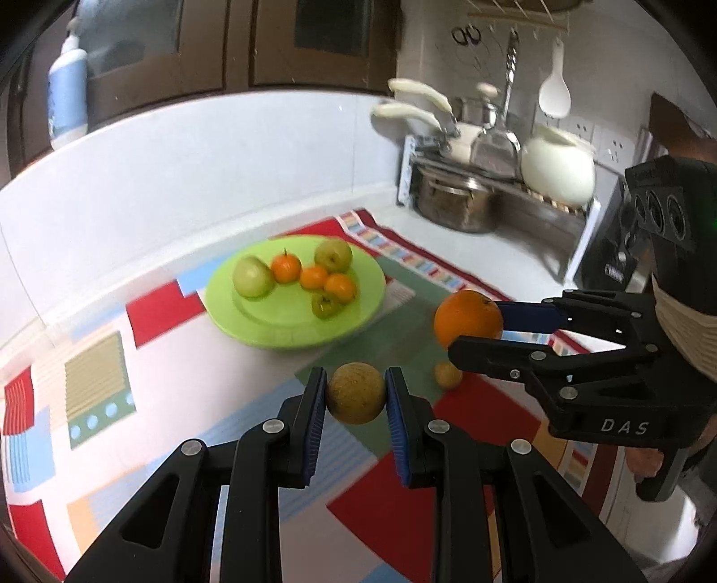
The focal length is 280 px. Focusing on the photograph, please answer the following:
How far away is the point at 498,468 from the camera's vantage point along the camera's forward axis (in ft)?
0.199

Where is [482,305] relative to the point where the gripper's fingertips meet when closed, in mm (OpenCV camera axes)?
(68, -34, 6)

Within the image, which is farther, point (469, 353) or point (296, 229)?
point (296, 229)

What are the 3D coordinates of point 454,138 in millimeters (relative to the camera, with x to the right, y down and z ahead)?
(193, -325, 443)

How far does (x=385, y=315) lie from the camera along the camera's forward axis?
316mm

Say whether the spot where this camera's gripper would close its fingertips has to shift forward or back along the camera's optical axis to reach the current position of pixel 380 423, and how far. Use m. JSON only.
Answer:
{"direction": "forward", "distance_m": 0.083}

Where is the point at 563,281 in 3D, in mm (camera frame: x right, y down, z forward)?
(389, -42, 405)

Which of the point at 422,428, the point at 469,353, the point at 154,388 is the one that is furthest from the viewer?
the point at 154,388

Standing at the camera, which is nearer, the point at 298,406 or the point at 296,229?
the point at 298,406

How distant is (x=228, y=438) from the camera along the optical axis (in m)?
0.190

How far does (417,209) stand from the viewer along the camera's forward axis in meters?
0.595

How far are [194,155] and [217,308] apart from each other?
207mm

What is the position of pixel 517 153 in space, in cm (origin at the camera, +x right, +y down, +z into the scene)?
(29.1, -27.0, 37.5)

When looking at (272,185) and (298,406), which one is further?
(272,185)

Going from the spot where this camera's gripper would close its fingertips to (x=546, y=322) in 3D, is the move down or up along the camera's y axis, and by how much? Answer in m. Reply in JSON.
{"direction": "up", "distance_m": 0.024}

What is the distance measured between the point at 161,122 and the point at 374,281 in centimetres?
34.5

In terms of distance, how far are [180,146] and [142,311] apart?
21.9 centimetres

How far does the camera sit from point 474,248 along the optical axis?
0.473 m

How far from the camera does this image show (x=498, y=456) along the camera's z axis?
0.216 feet

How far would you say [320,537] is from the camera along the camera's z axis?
0.138 metres

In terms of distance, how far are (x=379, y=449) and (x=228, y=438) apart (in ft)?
0.407

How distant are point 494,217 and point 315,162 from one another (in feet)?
1.233

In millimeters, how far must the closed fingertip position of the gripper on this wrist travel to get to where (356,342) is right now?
152

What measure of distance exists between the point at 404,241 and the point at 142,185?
16.46 inches

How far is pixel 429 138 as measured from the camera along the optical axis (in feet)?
1.733

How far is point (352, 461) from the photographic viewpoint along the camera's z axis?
187 mm

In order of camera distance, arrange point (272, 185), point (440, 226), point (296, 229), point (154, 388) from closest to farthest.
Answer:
point (154, 388) → point (272, 185) → point (296, 229) → point (440, 226)
